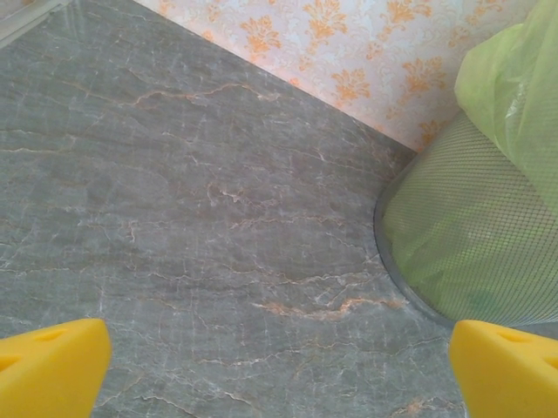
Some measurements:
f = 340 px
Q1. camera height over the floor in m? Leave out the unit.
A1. 0.318

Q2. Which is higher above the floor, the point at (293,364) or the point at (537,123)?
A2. point at (537,123)

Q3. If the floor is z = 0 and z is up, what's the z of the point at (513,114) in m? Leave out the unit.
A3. 0.205

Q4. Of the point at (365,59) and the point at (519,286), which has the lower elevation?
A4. point at (365,59)

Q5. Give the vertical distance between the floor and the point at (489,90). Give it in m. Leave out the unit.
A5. 0.195

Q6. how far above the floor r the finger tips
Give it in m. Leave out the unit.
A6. 0.225

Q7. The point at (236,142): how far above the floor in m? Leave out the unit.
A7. 0.000

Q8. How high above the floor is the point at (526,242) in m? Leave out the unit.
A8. 0.156

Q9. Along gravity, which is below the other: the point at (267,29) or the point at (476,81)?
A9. point at (267,29)

